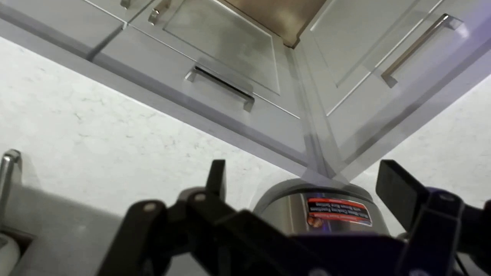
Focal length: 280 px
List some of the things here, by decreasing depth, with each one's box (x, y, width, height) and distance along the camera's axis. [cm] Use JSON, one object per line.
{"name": "gray kitchen cabinet", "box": [130, 0, 170, 117], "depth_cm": 75.4}
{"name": "gray kitchen cabinet", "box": [295, 0, 196, 164], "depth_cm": 59.9}
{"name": "white round object", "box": [0, 233, 20, 43], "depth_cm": 54.3}
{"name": "gray kitchen cabinet", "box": [94, 26, 213, 138], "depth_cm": 48.7}
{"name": "gray kitchen cabinet", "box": [0, 0, 123, 58], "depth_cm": 45.5}
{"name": "chrome faucet", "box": [0, 149, 22, 77], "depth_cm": 44.8}

